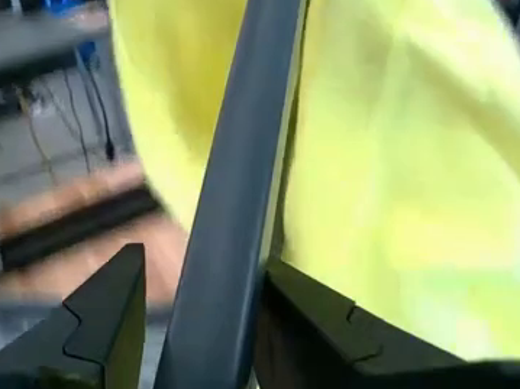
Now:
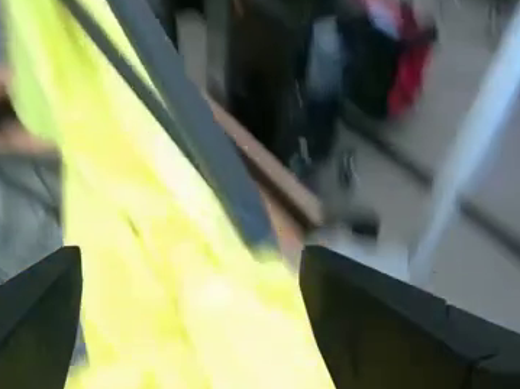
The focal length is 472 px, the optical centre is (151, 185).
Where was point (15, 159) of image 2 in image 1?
[34, 311]
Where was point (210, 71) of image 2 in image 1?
hidden
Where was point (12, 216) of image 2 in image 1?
out of view
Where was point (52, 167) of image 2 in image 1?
hidden
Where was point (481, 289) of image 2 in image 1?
out of view
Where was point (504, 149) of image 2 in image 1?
out of view
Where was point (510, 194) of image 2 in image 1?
out of view
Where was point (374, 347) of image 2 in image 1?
on the gripper
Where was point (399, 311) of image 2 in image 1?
on the gripper
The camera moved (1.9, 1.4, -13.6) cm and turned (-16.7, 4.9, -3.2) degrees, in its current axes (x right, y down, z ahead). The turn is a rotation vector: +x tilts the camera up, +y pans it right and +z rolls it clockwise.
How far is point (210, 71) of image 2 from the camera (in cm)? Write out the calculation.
Same point in image 1: hidden, so can't triangulate
Depth ≈ 161.2 cm
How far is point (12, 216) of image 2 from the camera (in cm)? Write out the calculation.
Same point in image 1: out of view, so can't triangulate
Depth ≈ 56.0 cm
